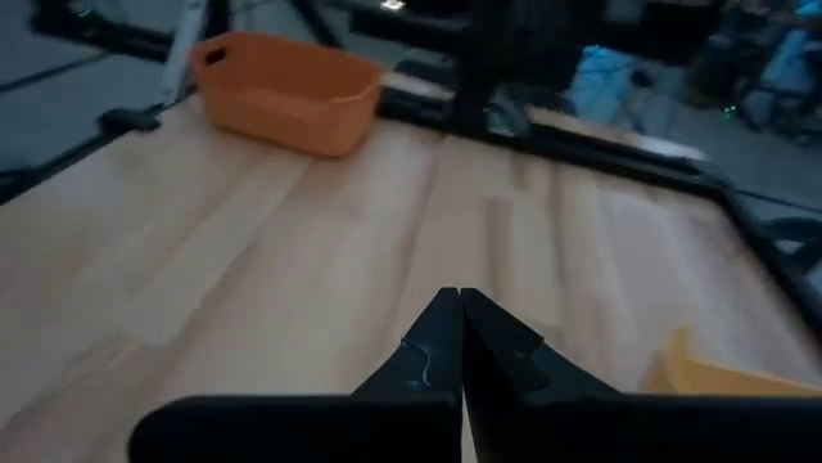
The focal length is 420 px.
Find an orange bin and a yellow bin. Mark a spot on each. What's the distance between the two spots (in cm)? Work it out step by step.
Orange bin: at (289, 91), depth ~ 56.1 cm
Yellow bin: at (726, 383), depth ~ 27.5 cm
Difference across the image ~ 47.3 cm
Depth difference = 56.1 - 27.5 = 28.6 cm
Total distance = sqrt(difference across the image**2 + depth difference**2) = sqrt(47.3**2 + 28.6**2) = 55.3 cm
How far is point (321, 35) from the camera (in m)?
0.557
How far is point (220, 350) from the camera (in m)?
0.275
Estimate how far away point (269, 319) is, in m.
0.300
